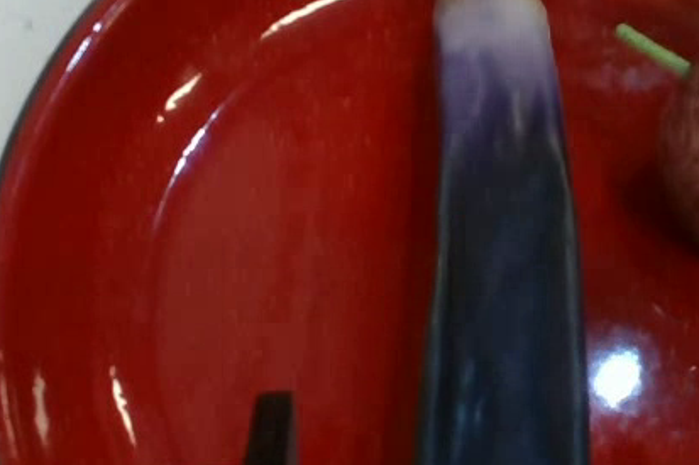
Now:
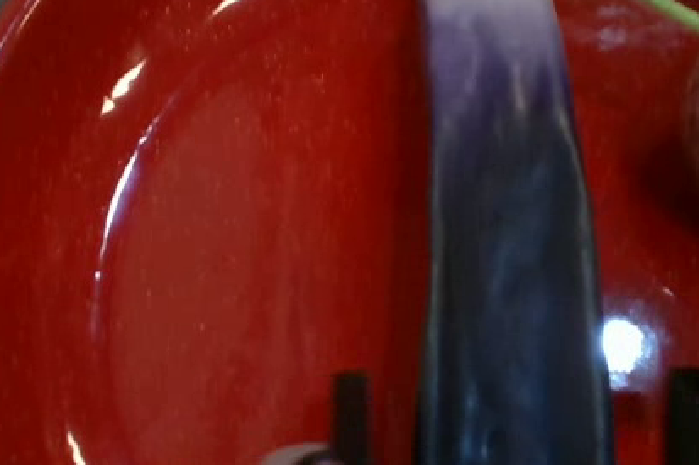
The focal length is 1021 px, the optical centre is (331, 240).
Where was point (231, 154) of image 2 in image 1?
[265, 165]
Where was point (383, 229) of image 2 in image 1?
[396, 234]
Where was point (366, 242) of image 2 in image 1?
[381, 245]
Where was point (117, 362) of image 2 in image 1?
[159, 342]
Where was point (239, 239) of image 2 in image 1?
[270, 238]
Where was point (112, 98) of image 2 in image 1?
[164, 112]
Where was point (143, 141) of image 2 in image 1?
[189, 150]
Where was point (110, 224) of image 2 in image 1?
[158, 221]
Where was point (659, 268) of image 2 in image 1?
[638, 275]
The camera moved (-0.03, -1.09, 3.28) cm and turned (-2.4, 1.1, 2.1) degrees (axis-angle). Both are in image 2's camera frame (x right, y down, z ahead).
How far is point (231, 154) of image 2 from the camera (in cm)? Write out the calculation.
In image 1: (265, 165)
Lens distortion: small
Corrected for the turn = (265, 165) rotated by (2.4, -1.1, -2.1) degrees = (241, 125)
Disparity in y = 125 − 154 = -29 px
Pixels from centre = 125 − 240 = -115 px
Depth = (focal length × move down − pixels from centre × move ahead) ÷ disparity = (1021 × (-1.09) − (-115) × 3.28) ÷ (-29) = (-1112.89 − (-377.2)) ÷ (-29) = -735.69 ÷ (-29) = 25.4 cm
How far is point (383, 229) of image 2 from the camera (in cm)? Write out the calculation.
In image 1: (396, 234)
Lens distortion: small
Corrected for the turn = (396, 234) rotated by (2.4, -1.1, -2.1) degrees = (375, 189)
Disparity in y = 189 − 229 = -40 px
Pixels from centre = 189 − 240 = -51 px
Depth = (focal length × move down − pixels from centre × move ahead) ÷ disparity = (1021 × (-1.09) − (-51) × 3.28) ÷ (-40) = (-1112.89 − (-167.28)) ÷ (-40) = -945.61 ÷ (-40) = 23.6 cm
